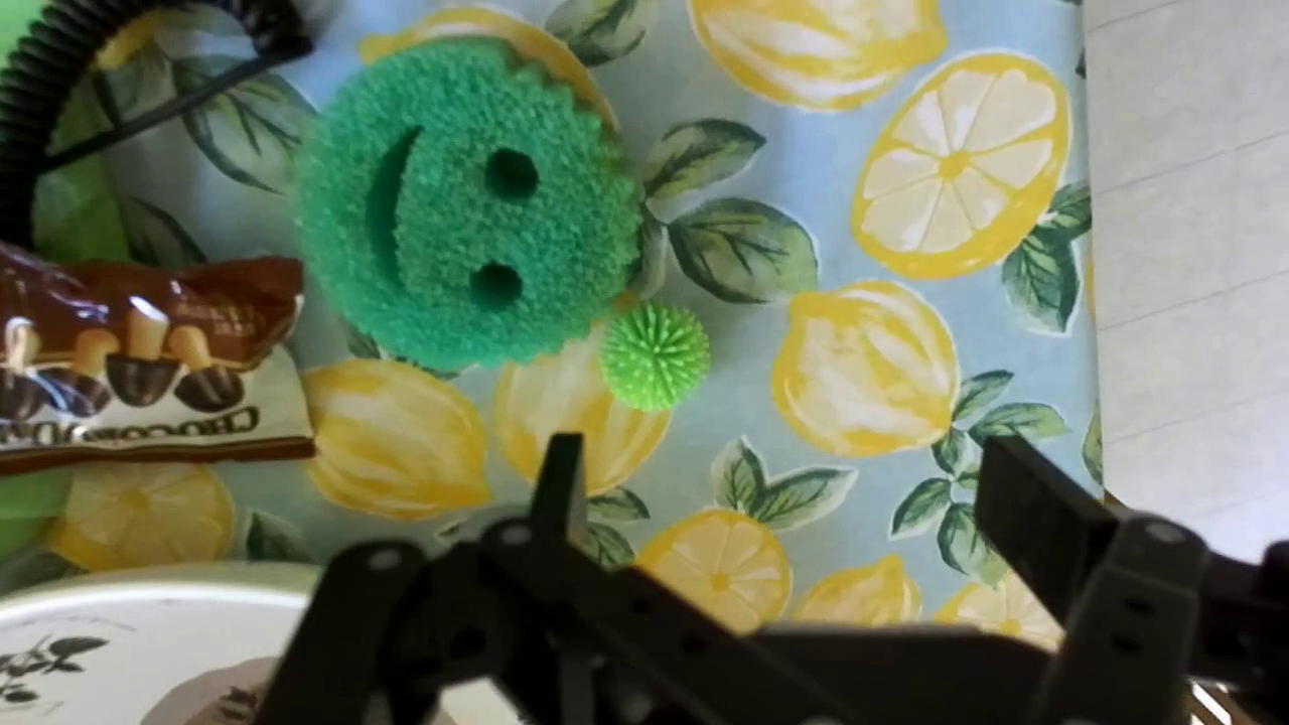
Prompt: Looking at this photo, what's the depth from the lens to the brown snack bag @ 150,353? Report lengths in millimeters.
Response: 235mm, roughly.

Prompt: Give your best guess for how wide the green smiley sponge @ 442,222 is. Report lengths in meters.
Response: Somewhere near 0.096m.

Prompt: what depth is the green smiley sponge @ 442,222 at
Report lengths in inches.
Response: The camera is 8.4in from the green smiley sponge @ 442,222.

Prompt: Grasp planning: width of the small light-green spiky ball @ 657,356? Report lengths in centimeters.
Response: roughly 3.7cm

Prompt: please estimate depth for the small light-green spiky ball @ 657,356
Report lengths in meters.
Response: I'd estimate 0.246m.

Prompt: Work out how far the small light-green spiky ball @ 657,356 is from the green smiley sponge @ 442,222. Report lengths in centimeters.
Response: I get 8.0cm.

